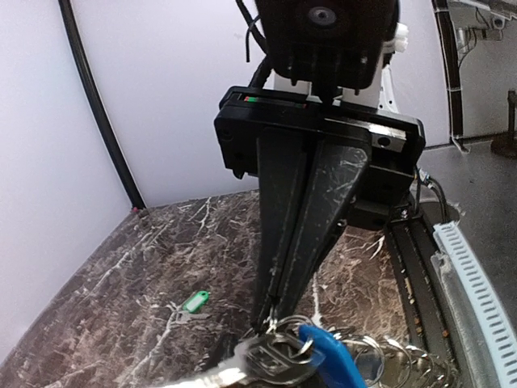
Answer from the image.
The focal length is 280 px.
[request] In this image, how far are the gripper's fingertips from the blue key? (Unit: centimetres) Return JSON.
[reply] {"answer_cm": 3.3}
